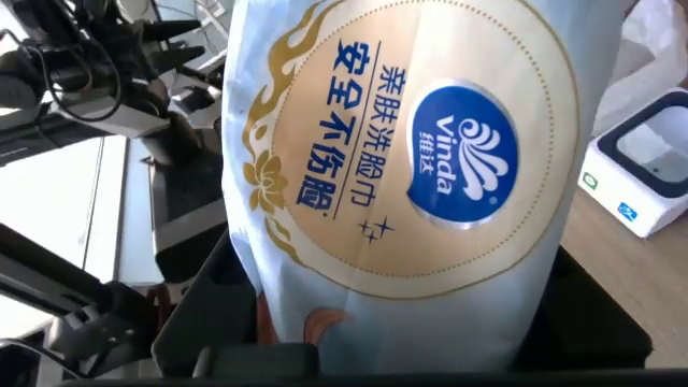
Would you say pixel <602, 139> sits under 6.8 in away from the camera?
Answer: No
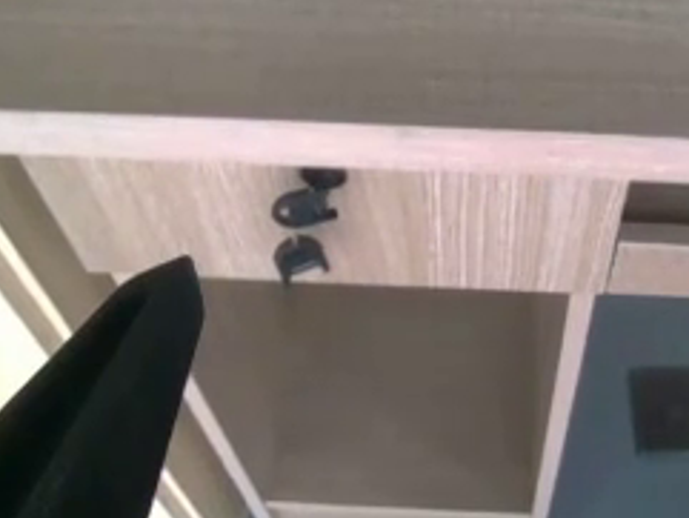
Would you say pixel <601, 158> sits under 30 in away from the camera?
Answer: Yes
